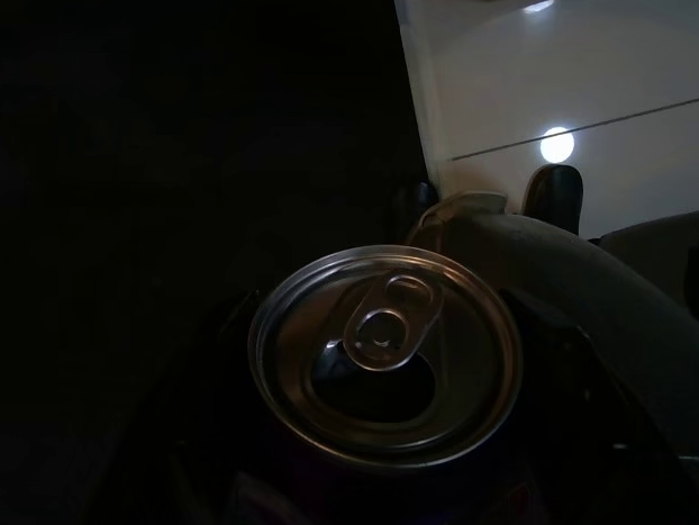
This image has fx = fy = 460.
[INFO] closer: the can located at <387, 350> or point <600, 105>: the can located at <387, 350>
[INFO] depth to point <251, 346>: 7.9 centimetres
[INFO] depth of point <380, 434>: 7.1 centimetres
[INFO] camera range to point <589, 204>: 59.0 centimetres
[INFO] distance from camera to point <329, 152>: 57.2 centimetres
